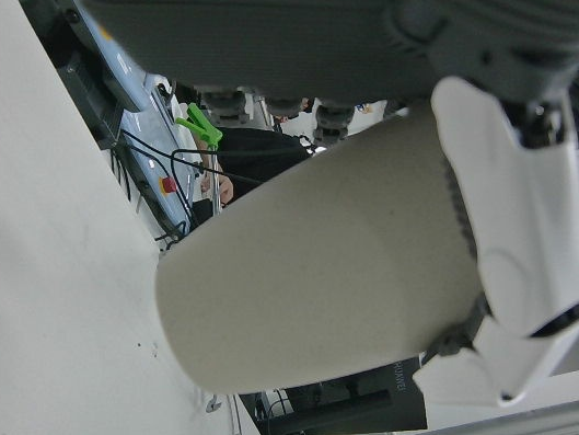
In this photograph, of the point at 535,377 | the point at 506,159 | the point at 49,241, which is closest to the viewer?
the point at 506,159

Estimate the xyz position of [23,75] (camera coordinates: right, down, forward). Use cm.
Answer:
(-23.1, -12.4, 43.8)

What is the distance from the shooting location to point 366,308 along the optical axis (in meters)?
0.127

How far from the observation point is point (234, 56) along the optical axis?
88 mm

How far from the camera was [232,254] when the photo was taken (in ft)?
0.465

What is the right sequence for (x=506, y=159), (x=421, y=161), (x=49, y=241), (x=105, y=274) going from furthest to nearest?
(x=105, y=274) → (x=49, y=241) → (x=421, y=161) → (x=506, y=159)

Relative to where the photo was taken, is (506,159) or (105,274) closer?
(506,159)

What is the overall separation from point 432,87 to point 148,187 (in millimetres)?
802

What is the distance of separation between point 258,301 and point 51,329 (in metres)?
0.316

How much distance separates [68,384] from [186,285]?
1.002 feet

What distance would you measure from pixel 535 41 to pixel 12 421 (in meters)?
0.369

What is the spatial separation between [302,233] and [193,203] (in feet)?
2.985

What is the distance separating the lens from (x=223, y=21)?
0.081 metres

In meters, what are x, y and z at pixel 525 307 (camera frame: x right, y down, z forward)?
(0.043, 0.016, 0.092)

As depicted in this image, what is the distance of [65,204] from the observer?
0.456 m

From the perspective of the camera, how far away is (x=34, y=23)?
0.553 metres

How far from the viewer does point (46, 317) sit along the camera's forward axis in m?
0.388

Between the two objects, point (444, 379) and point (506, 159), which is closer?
point (506, 159)

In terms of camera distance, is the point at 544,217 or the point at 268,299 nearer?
the point at 544,217

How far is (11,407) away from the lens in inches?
12.83

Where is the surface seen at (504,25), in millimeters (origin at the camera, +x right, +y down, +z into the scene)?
(27, -24, 64)

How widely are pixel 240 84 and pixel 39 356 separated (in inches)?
13.64

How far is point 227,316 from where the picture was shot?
141 mm
